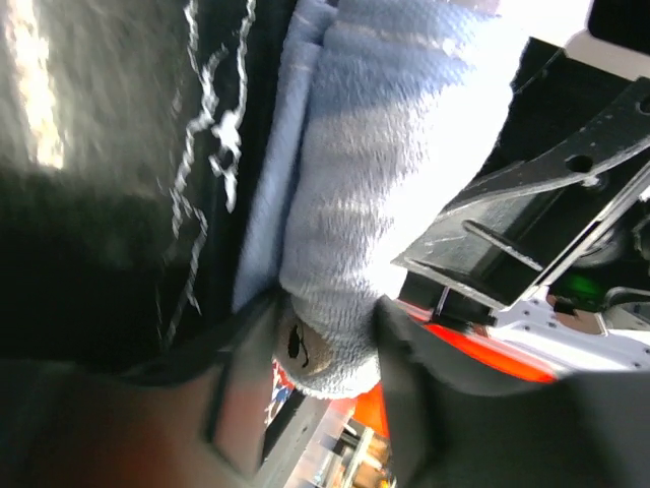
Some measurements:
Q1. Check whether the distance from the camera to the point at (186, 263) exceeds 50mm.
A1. Yep.

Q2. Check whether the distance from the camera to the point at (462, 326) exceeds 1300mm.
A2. Nope.

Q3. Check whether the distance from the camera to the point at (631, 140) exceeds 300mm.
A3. Nope.

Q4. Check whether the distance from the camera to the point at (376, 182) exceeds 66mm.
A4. Yep.

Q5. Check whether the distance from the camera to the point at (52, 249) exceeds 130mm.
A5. Nope.

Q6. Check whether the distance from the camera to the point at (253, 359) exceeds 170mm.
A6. Nope.

